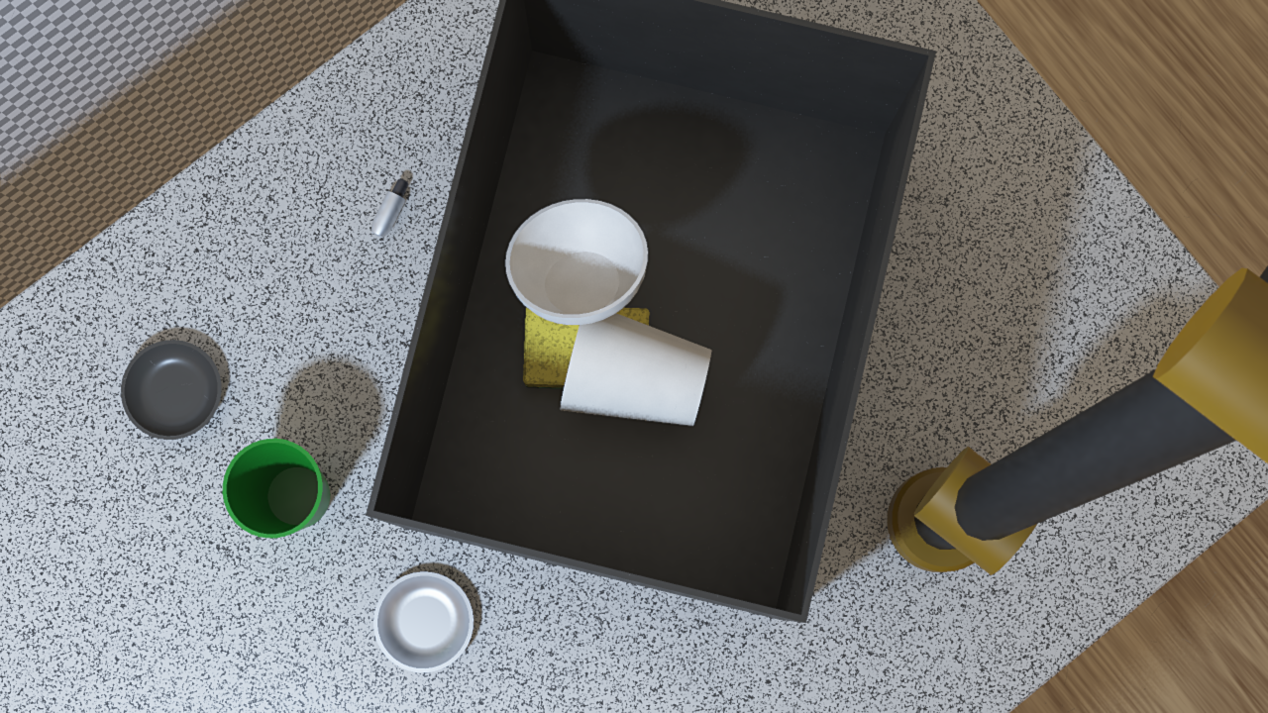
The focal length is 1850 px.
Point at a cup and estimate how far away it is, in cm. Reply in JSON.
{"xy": [635, 372], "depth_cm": 135.4}
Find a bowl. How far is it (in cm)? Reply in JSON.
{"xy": [577, 261], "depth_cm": 138.5}
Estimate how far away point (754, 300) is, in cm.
146.9
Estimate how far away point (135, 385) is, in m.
1.451
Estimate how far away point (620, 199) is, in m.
1.479
